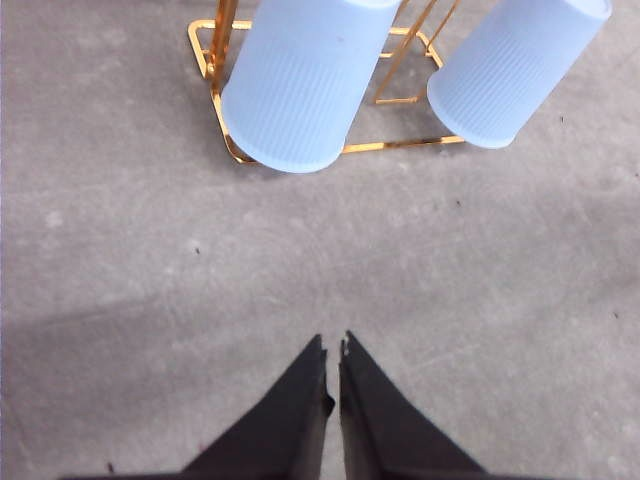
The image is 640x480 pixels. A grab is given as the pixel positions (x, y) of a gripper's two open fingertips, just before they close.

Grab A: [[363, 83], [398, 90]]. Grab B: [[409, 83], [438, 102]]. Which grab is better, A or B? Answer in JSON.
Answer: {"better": "A", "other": "misses"}

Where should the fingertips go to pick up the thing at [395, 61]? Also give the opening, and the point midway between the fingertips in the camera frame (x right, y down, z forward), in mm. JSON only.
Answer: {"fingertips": [[377, 66], [401, 81]], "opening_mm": 25, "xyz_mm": [50, -148, 409]}

